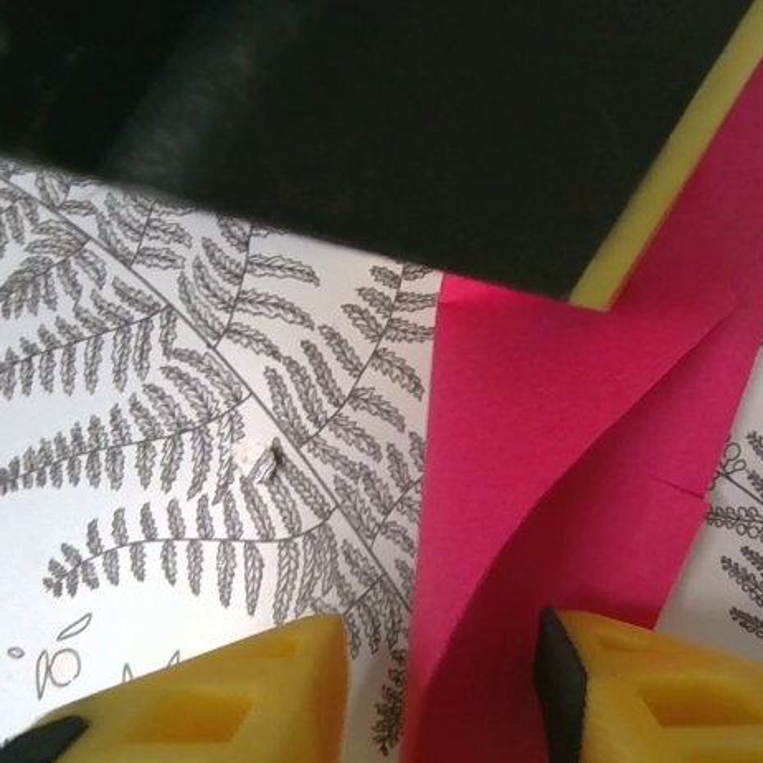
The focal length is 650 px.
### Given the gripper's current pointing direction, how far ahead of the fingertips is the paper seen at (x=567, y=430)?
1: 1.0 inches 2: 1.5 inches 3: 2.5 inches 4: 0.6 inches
4

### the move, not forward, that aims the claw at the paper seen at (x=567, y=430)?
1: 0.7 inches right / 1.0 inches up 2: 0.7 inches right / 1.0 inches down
1

